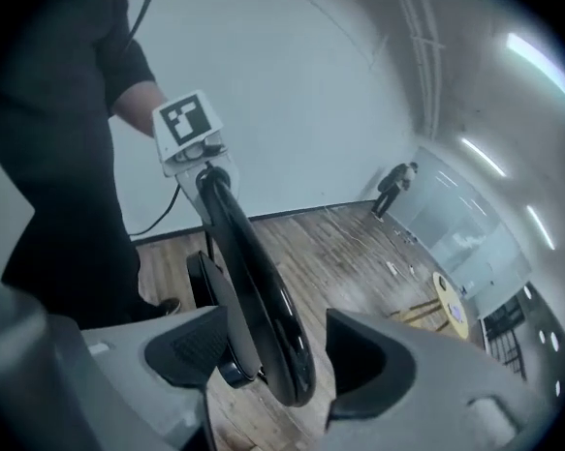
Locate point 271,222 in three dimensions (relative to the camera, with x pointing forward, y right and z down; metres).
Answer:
(1.737, -0.127, -0.041)

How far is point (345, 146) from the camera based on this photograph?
1675 mm

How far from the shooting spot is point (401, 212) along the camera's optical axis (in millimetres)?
3748

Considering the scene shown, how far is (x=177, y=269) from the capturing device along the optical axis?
916 millimetres

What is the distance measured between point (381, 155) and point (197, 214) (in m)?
3.194

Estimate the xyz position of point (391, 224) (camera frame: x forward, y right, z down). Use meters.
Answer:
(3.404, 2.877, -0.076)

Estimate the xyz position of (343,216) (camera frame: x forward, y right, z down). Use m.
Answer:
(2.576, 1.115, -0.176)

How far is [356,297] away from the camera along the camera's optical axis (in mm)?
1312

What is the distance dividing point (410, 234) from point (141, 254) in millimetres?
5559

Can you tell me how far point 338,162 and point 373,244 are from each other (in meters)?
1.451

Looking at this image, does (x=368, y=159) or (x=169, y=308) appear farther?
(x=368, y=159)

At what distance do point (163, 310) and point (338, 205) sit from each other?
2.948 meters

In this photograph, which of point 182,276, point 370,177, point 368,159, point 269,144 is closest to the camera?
point 182,276

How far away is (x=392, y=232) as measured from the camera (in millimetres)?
2965

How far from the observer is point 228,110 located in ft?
2.516

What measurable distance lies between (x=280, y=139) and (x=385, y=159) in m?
2.735

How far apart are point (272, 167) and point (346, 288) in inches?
54.90

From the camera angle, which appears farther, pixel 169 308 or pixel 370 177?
pixel 370 177

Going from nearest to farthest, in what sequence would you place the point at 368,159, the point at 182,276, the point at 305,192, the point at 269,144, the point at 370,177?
the point at 182,276 → the point at 269,144 → the point at 305,192 → the point at 368,159 → the point at 370,177

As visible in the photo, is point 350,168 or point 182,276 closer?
point 182,276

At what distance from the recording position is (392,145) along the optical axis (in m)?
2.425

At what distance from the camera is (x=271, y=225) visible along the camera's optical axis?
170.3 centimetres

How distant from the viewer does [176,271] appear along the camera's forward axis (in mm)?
902
